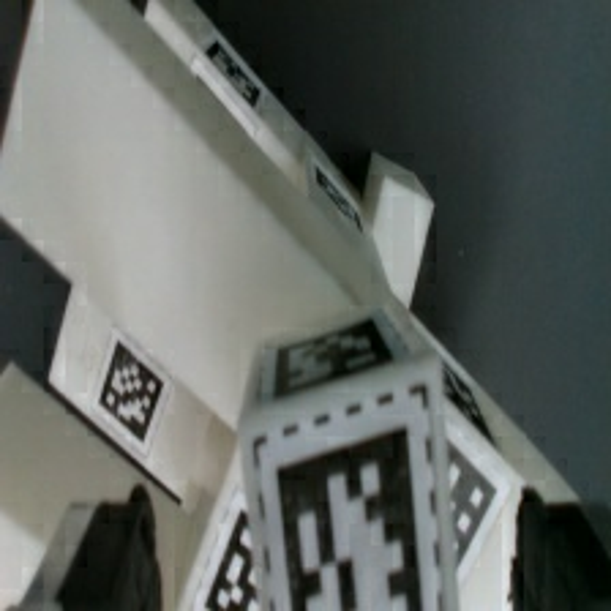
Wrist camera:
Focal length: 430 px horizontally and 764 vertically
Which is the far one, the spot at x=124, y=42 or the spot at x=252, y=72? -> the spot at x=252, y=72
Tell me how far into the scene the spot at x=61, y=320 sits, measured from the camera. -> about 20.4 cm
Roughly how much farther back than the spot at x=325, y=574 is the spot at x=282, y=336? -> about 2.9 cm
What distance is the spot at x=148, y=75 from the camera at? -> about 9.0 cm
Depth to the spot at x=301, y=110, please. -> about 18.9 cm
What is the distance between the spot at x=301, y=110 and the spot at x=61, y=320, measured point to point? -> about 12.6 cm
